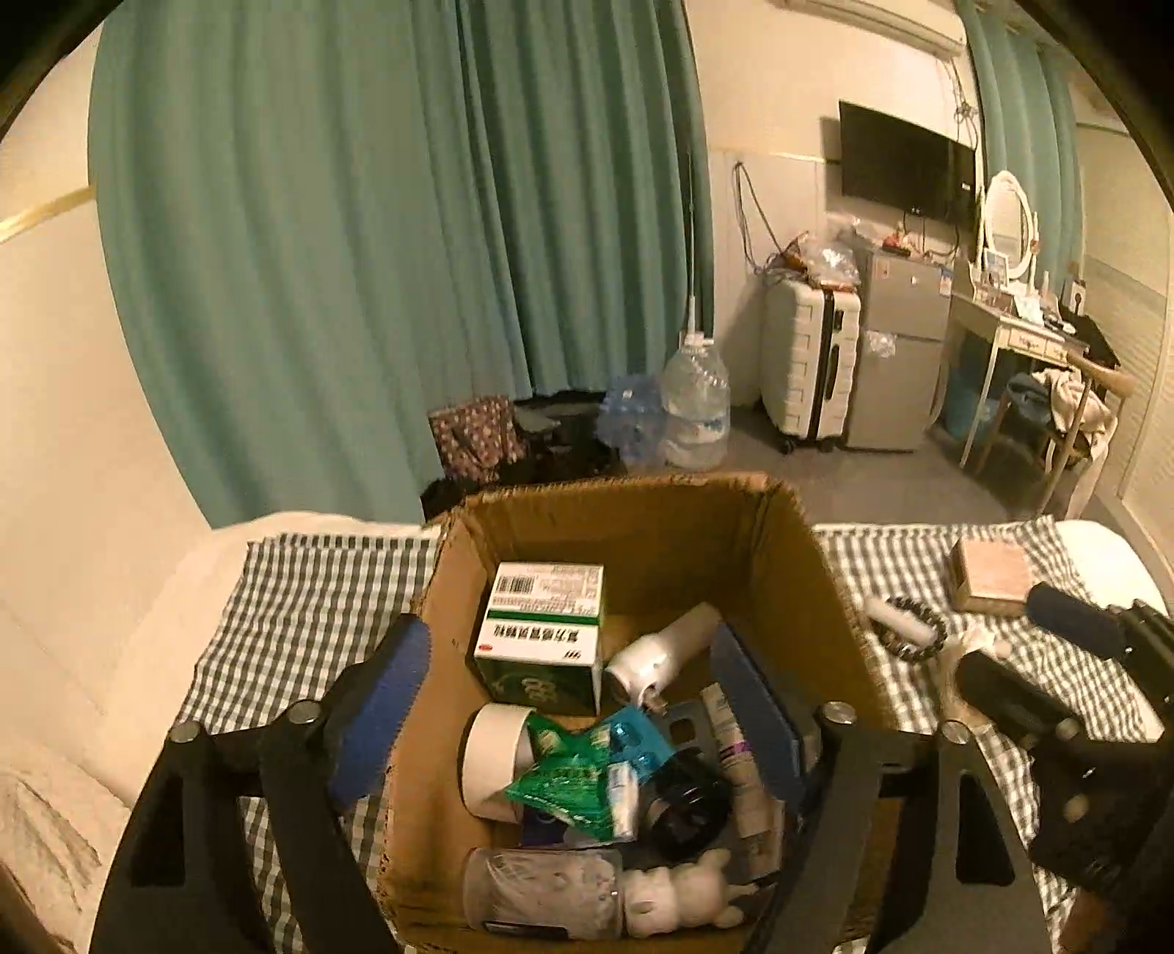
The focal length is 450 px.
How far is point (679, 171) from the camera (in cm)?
138.4
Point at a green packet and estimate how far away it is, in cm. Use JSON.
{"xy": [564, 783], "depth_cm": 21.0}
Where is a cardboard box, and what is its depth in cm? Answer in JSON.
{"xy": [536, 654], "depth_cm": 25.5}
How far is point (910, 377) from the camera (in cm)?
127.4
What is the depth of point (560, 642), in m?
0.260
